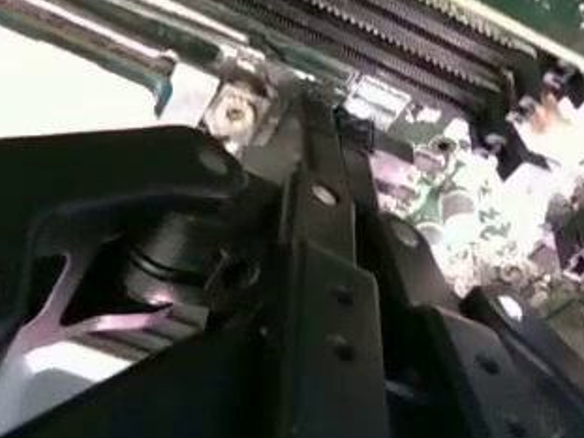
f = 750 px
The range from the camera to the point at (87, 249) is 9.7 cm.
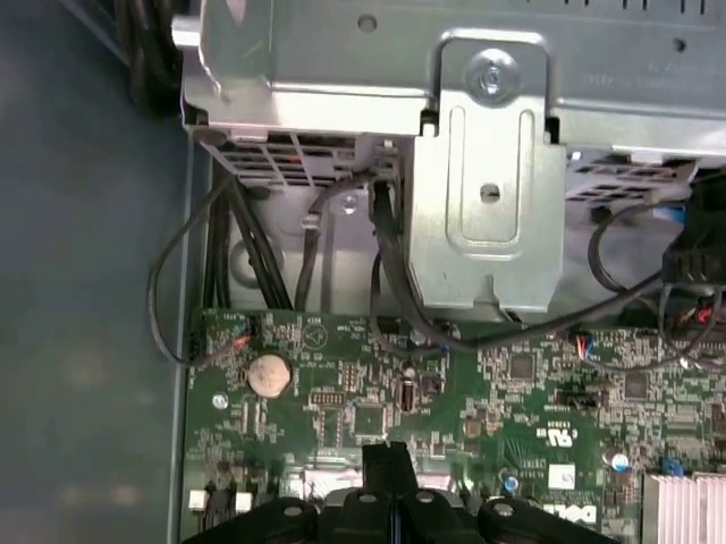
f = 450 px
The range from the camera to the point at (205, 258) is 23.1 cm.
